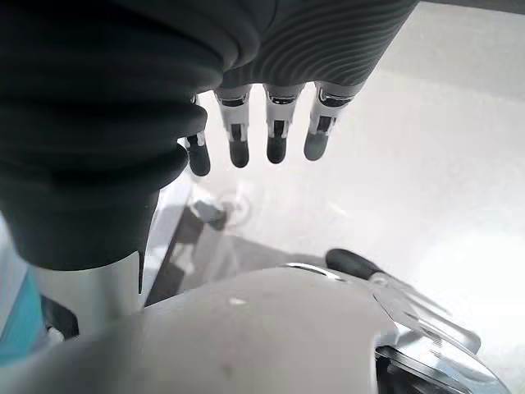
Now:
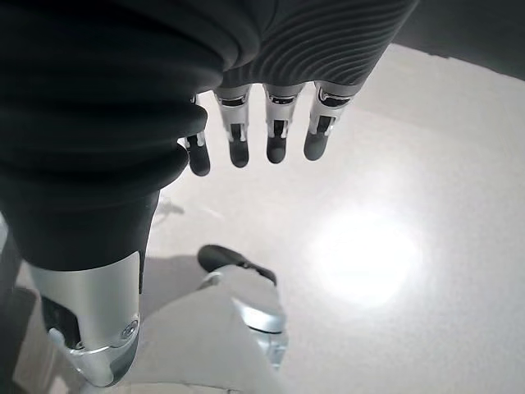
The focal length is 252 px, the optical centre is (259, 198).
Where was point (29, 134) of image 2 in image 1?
on the gripper
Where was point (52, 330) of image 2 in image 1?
on the gripper
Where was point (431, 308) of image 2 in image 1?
out of view
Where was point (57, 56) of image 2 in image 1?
on the gripper
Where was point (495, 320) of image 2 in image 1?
out of view
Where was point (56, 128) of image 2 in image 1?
on the gripper
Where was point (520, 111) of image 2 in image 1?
out of view
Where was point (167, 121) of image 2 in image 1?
on the gripper
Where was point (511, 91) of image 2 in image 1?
out of view
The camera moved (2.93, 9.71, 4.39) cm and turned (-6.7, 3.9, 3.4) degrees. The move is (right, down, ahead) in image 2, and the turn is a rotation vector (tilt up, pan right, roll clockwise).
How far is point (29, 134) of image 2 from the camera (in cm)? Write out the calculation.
In image 1: it moves with the camera, so can't triangulate
Estimated depth ≈ 3.8 cm
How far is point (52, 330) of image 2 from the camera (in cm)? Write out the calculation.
In image 1: it moves with the camera, so can't triangulate
Estimated depth ≈ 5.6 cm
